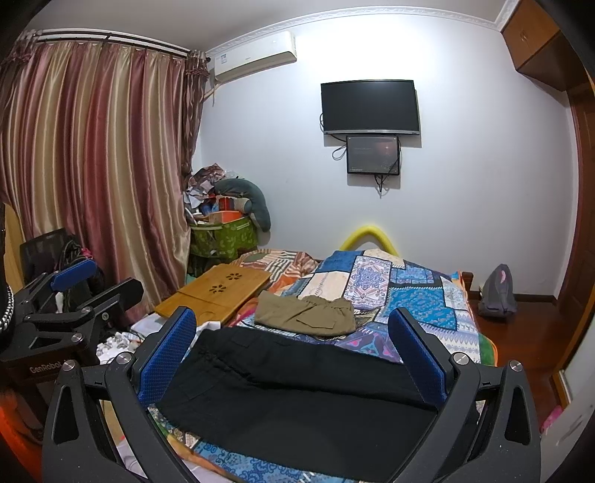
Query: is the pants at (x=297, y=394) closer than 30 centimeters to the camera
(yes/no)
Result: no
